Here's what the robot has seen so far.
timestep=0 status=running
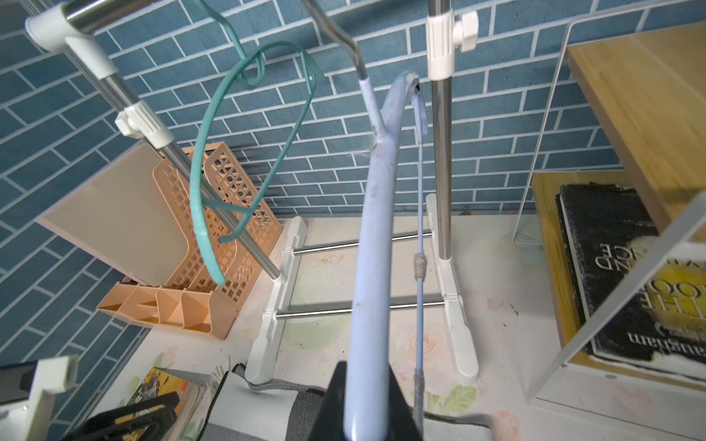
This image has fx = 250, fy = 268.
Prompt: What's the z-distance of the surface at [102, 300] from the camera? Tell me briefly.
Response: About 595 mm.

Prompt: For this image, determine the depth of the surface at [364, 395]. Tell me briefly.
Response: Roughly 62 mm from the viewpoint.

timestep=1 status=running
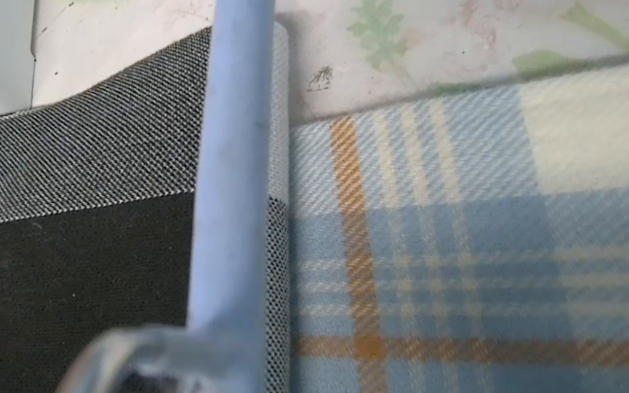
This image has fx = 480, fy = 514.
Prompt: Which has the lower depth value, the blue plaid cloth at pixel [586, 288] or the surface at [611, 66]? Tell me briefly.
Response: The blue plaid cloth at pixel [586, 288], I think.

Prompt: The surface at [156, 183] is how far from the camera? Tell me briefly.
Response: Maybe 189 mm.

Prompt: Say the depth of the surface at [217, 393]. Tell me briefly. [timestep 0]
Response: Its depth is about 459 mm.

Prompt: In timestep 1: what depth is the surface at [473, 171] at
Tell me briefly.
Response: Its depth is about 179 mm.

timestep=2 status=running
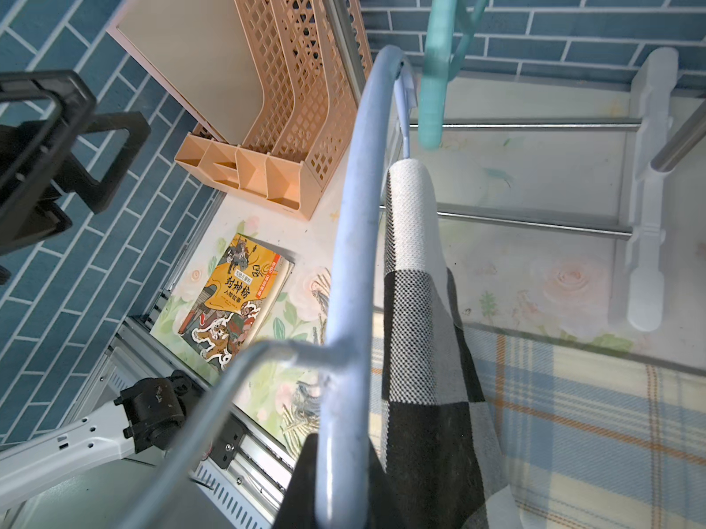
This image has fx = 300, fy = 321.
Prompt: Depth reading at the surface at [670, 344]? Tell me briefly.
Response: 393 mm or so.

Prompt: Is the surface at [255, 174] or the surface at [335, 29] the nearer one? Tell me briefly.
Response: The surface at [335, 29] is the nearer one.

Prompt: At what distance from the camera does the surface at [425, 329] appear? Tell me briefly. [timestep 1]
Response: The depth is 168 mm.

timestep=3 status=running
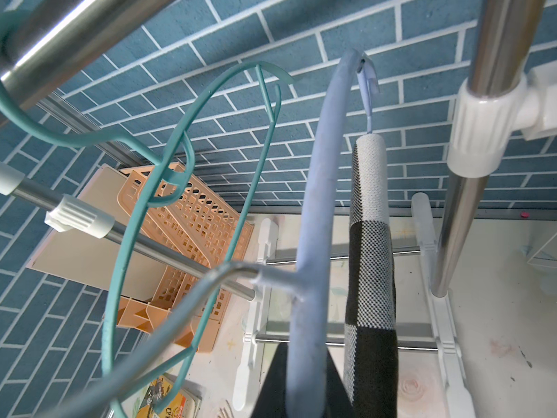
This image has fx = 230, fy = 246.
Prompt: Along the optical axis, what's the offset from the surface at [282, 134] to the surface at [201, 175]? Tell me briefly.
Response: The gap is 229 mm.

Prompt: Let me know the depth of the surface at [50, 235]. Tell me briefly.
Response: Maybe 520 mm.

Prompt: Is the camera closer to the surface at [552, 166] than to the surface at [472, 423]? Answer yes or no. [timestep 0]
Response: no

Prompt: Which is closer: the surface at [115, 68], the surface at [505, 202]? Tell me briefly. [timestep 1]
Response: It's the surface at [505, 202].

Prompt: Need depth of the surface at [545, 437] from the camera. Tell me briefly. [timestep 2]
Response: Estimated at 383 mm.

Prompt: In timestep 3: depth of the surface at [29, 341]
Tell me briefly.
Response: Its depth is about 549 mm.

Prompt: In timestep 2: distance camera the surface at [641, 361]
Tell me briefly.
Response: About 394 mm.

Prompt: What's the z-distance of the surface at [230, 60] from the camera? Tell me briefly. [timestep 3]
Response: Roughly 363 mm.

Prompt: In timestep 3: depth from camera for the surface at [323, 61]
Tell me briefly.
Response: 321 mm, roughly.

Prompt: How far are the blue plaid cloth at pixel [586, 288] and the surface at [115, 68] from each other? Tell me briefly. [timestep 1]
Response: Somewhere around 226 mm.

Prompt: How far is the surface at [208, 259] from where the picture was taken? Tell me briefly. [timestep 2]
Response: About 630 mm from the camera.

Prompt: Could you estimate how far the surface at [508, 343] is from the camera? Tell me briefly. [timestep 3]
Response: It's about 339 mm away.

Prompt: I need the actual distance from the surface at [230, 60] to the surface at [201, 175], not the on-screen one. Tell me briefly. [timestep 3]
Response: Somewhere around 380 mm.

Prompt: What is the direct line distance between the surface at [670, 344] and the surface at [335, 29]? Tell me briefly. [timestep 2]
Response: Estimated: 530 mm.

